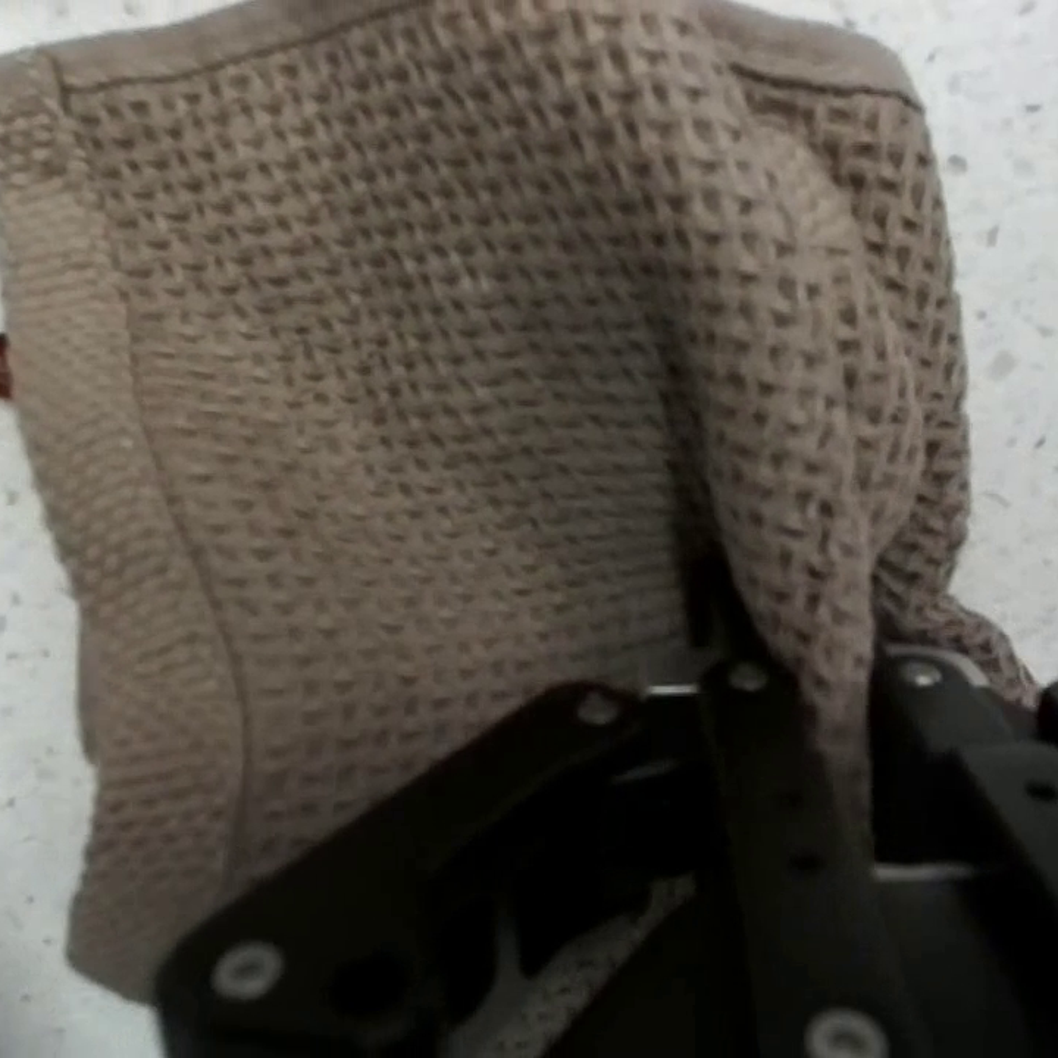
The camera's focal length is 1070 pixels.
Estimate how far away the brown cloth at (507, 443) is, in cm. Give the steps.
Physical size ≈ 13.1 cm
Endpoints: (51, 526), (963, 361)
Size in pixels = √((963 − 51)² + (526 − 361)²) = 927 px
Distance from the camera = focal length × physical size ÷ size in pixels = 1070 × 13.1 ÷ 927 = 15.1 cm
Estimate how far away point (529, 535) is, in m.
0.163
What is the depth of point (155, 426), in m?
0.157
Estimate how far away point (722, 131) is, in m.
0.126
